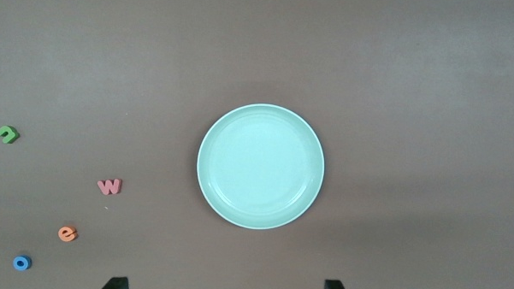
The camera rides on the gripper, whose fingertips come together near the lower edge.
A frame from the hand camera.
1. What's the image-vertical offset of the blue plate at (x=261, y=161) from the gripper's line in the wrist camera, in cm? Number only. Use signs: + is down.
-2.5
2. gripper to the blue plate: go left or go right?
right
